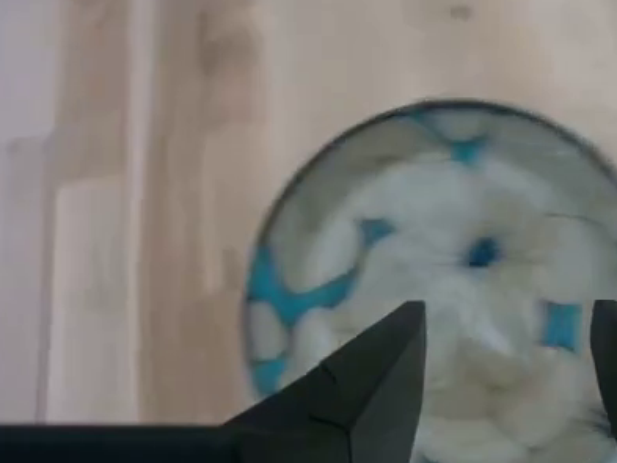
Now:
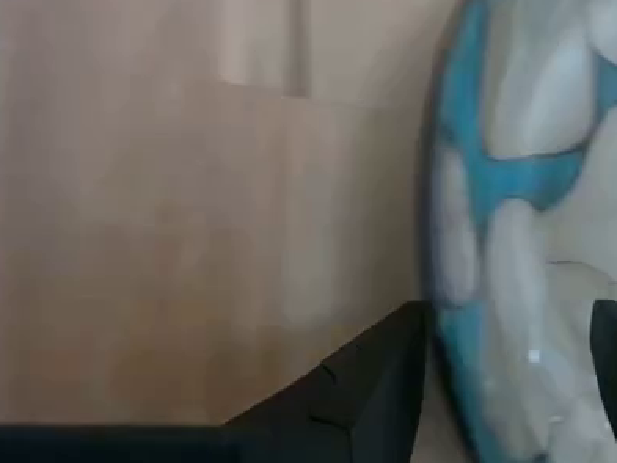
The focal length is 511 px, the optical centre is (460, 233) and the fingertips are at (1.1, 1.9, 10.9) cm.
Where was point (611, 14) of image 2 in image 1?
[364, 195]
